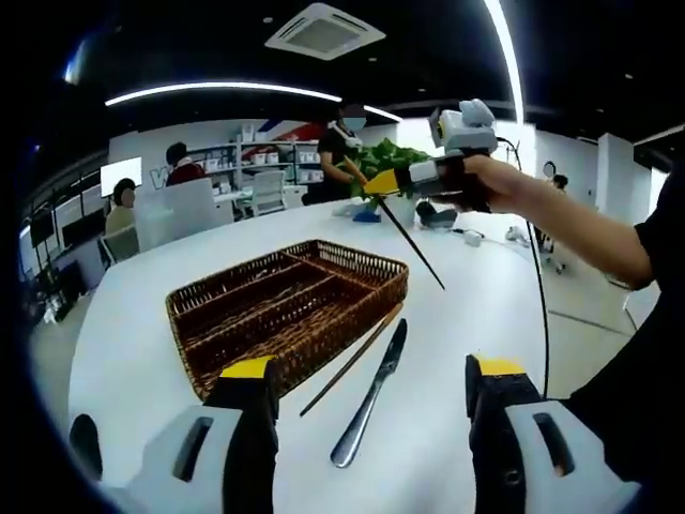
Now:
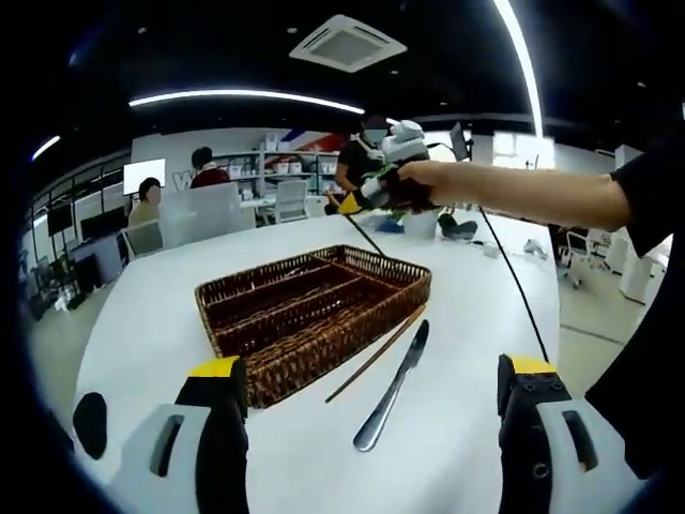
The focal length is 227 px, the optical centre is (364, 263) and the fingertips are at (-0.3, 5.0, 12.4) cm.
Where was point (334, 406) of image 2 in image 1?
[309, 419]
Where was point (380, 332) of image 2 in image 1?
[354, 336]
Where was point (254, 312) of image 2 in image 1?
[225, 318]
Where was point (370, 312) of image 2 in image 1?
[341, 317]
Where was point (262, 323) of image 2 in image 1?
[231, 332]
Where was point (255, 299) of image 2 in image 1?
[224, 305]
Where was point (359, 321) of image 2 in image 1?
[330, 327]
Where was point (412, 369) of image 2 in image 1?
[389, 375]
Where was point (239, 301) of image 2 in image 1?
[209, 309]
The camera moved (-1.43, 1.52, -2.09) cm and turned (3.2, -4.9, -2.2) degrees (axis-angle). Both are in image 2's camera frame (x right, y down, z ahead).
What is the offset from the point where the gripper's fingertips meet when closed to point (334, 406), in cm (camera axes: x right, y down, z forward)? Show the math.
In image 1: (309, 419)
Lens distortion: too large to triangulate
Depth ≈ 19.0 cm
Right of the camera ≈ -3.0 cm
Down from the camera ≈ 14.0 cm
From the fingertips = (right, down, depth) - fingertips = (-3.0, 14.0, 19.0) - (-0.3, 5.0, 12.4) = (-2.7, 9.0, 6.6) cm
If I closed now, would that point be between the fingertips? no
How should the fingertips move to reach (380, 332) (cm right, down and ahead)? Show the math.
In image 1: (354, 336)
Lens distortion: small
With the camera's turn undone = (354, 336) rotated by (-3.2, 4.9, 2.2) degrees = (370, 350)
Parallax in y = 350 - 332 = 18 px
Pixels from centre = 350 - 263 = 87 px
Depth = (focal length · move down - pixels from centre · move ahead) / parallax = (227 · 1.52 - 87 · (-2.09)) / 18 = (345.04 - (-181.83)) / 18 = 526.87 / 18 = 29.3 cm
Right of the camera ≈ 2.1 cm
Down from the camera ≈ 9.2 cm
From the fingertips = (right, down, depth) - fingertips = (2.1, 9.2, 29.3) - (-0.3, 5.0, 12.4) = (2.4, 4.2, 16.9) cm
If I closed now, would that point be between the fingertips? no
